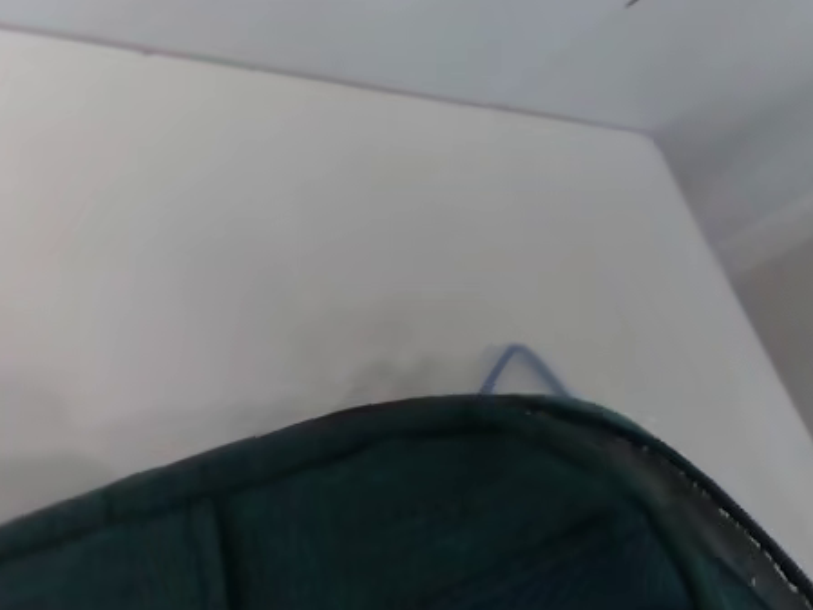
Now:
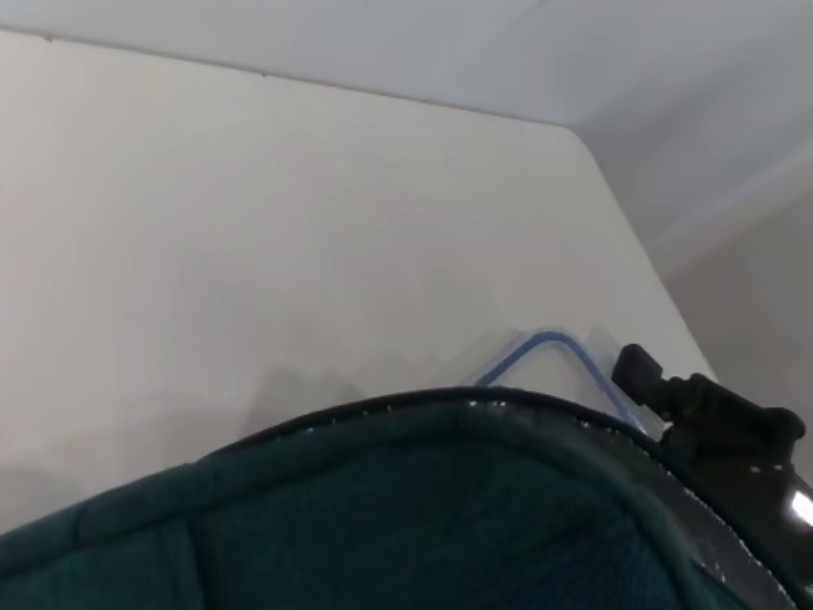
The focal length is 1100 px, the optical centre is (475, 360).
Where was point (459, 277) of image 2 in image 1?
[531, 283]
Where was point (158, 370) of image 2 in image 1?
[242, 372]
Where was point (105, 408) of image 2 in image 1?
[193, 408]
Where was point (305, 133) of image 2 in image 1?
[384, 141]
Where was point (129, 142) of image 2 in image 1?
[218, 151]
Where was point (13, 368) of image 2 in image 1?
[108, 369]
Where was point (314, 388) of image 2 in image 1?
[388, 391]
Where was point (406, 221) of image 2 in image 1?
[480, 228]
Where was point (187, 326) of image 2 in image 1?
[270, 330]
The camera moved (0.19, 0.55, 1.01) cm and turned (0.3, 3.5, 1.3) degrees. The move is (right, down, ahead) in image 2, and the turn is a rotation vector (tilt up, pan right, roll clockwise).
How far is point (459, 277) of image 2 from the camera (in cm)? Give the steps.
Same point in image 1: (531, 283)
Lens distortion: small
Corrected for the turn = (531, 283) rotated by (-0.3, -3.5, -1.3) degrees = (462, 288)
Parallax in y = 288 − 277 = 11 px
Pixels from centre = 288 − 360 = -72 px
Depth = (focal length × move down − pixels from centre × move ahead) ÷ parallax = (1100 × 0.55 − (-72) × 1.01) ÷ 11 = (605 − (-72.72)) ÷ 11 = 677.72 ÷ 11 = 61.6 cm
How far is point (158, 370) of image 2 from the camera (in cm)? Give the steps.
Same point in image 1: (242, 372)
Lens distortion: small
Corrected for the turn = (242, 372) rotated by (-0.3, -3.5, -1.3) degrees = (171, 384)
Parallax in y = 384 − 370 = 14 px
Pixels from centre = 384 − 360 = 24 px
Depth = (focal length × move down − pixels from centre × move ahead) ÷ parallax = (1100 × 0.55 − 24 × 1.01) ÷ 14 = (605 − 24.24) ÷ 14 = 580.76 ÷ 14 = 41.5 cm
